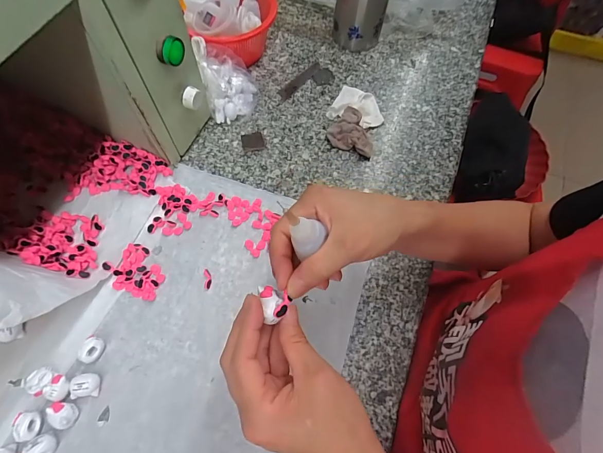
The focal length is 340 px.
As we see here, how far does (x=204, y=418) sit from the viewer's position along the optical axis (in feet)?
1.106

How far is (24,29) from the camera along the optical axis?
220mm

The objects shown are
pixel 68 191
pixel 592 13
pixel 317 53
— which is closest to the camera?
pixel 68 191

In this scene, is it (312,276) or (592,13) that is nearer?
(312,276)

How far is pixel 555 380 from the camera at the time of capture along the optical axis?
179 mm

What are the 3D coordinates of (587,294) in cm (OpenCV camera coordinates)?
(16.6, 3.9, 19.6)

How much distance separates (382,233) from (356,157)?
0.254 meters

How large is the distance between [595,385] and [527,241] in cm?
18.7

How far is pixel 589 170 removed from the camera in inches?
70.05

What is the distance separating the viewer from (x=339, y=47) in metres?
0.566

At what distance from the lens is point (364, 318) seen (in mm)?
385

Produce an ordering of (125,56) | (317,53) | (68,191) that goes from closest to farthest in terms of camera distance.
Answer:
1. (125,56)
2. (68,191)
3. (317,53)

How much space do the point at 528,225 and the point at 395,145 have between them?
0.215m

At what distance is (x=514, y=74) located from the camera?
941mm

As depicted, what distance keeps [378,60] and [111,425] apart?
0.610 metres

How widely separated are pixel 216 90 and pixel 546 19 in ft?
3.147

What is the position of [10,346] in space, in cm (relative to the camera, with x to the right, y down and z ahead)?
(-29.6, 12.1, 34.3)

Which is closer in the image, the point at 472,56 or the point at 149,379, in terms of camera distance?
the point at 149,379

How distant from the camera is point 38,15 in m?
0.224

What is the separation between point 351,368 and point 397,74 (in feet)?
1.482

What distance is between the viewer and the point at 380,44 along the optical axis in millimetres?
574

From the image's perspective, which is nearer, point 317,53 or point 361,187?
point 361,187

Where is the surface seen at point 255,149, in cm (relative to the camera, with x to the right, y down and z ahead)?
(-6.4, -10.8, 47.3)
